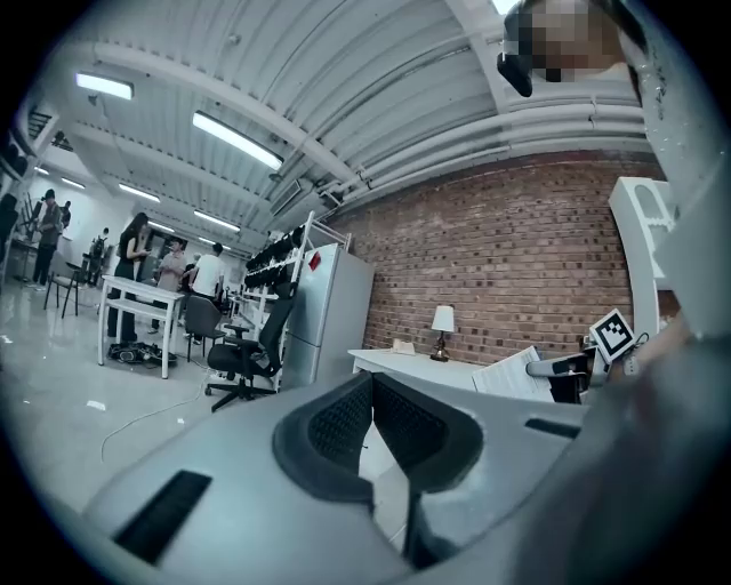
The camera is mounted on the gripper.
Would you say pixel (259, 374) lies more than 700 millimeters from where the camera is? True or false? True.
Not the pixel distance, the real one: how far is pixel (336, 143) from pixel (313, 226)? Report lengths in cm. 110.0
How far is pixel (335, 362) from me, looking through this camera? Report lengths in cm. 137.4
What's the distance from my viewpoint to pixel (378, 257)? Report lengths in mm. 1867
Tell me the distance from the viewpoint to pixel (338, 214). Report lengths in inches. 105.5
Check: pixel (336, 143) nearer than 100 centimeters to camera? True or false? False.
